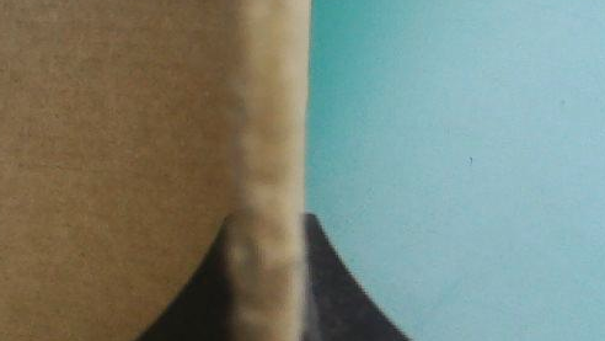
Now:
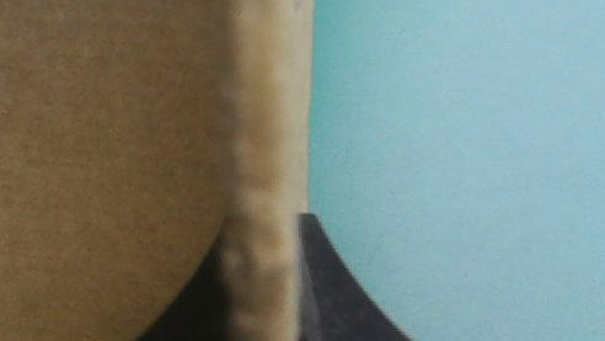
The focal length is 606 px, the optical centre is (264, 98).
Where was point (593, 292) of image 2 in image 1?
[435, 205]
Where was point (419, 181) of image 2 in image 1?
[334, 116]
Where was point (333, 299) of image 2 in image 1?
on the gripper
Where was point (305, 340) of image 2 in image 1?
on the gripper
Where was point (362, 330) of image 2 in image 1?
on the gripper
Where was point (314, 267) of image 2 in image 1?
on the gripper
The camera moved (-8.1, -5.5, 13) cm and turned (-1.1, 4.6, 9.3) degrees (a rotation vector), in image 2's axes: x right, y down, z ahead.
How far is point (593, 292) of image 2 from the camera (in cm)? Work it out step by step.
Same point in image 1: (435, 205)
Lens distortion: small
Corrected for the turn = (435, 205) rotated by (1.1, -4.6, -9.3) degrees = (397, 167)
Disparity in x = 397 - 593 = -196 px
Pixels from centre = 397 - 264 = 133 px
Depth = (focal length * move right - pixels from centre * move ahead) / disparity = (606 * (-8.1) - 133 * 13) / (-196) = (-4908.6 - 1729) / (-196) = -6637.6 / (-196) = 33.9 cm
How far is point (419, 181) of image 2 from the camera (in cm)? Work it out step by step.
Same point in image 1: (334, 116)
Lens distortion: small
Corrected for the turn = (334, 116) rotated by (1.1, -4.6, -9.3) degrees = (286, 97)
Disparity in x = 286 - 419 = -133 px
Pixels from centre = 286 - 264 = 22 px
Depth = (focal length * move right - pixels from centre * move ahead) / disparity = (606 * (-8.1) - 22 * 13) / (-133) = (-4908.6 - 286) / (-133) = -5194.6 / (-133) = 39.1 cm
